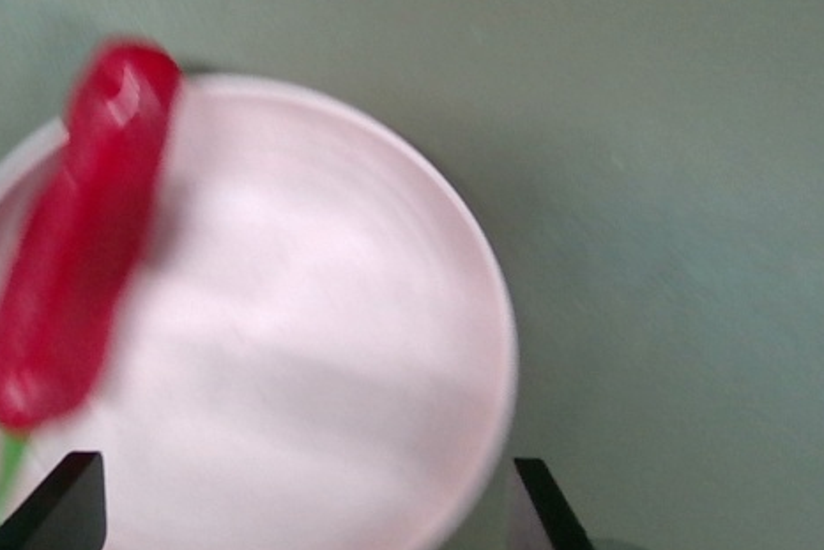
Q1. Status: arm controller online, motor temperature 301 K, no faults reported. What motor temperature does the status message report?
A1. The reported motor temperature is 301 K.

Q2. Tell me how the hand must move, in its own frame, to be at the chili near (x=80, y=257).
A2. About 7.0 cm left, 5.3 cm up and 4.4 cm forward.

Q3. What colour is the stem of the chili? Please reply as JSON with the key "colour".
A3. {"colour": "green"}

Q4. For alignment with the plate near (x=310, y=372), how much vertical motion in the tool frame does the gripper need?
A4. A correction of 0.4 cm up.

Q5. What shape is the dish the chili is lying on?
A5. Round

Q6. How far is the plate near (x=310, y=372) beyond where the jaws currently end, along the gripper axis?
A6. Roughly 9.4 cm.

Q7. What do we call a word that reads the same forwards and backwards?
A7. A word that reads the same both ways is called a palindrome.

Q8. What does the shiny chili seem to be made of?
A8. Glossy plastic, it seems

